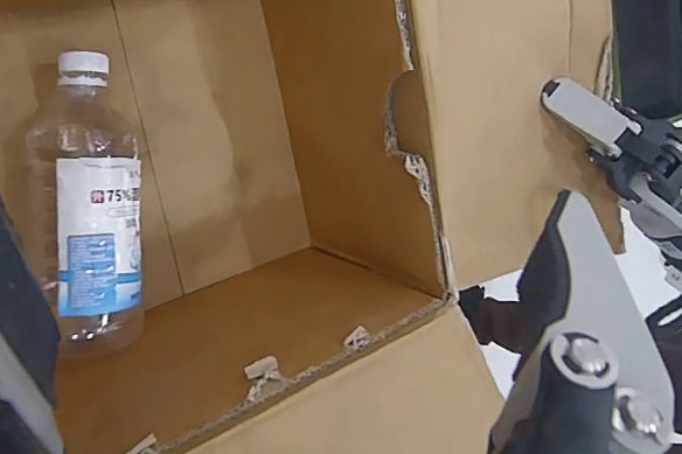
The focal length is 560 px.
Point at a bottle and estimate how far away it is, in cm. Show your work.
Position in the image: (77, 200)
Edges: (74, 50), (80, 357)
Apparent size = sqrt((80 - 74)^2 + (357 - 50)^2) = 307 px
Physical size ≈ 18.6 cm
Distance from the camera = focal length * physical size / apparent size = 560 * 18.6 / 307 = 33.9 cm
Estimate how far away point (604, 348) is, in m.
0.083
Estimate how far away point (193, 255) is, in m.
0.416
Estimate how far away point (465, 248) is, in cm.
34.0
